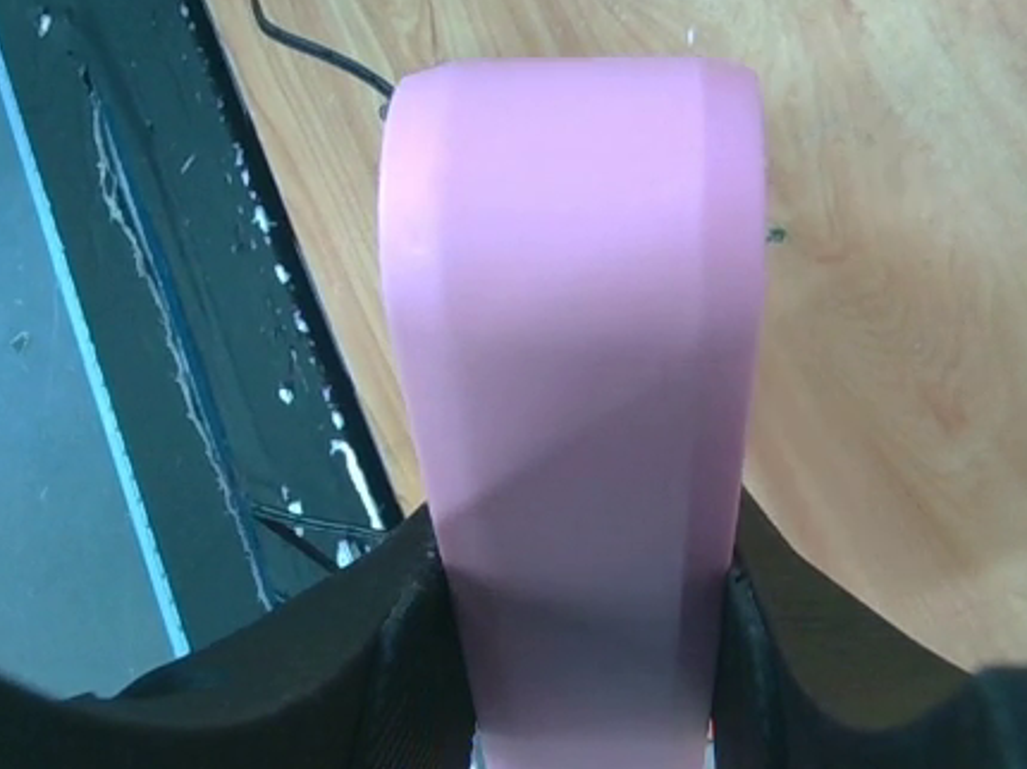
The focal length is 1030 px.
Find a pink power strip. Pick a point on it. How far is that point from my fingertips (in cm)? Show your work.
Where the fingertips would meet: pixel (599, 493), depth ≈ 14.9 cm
Pink power strip: pixel (569, 165), depth ≈ 8.0 cm
Ahead = object depth - fingertip depth = 8.0 - 14.9 = -6.9 cm
Right of the fingertips ≈ 0.0 cm
Down from the fingertips ≈ -3.4 cm
Distance = sqrt(ahead^2 + right^2 + down^2) = sqrt((-6.9)^2 + 0.0^2 + (-3.4)^2) = 7.7 cm
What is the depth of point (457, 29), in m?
0.316
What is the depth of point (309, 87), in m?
0.355
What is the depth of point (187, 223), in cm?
39.3
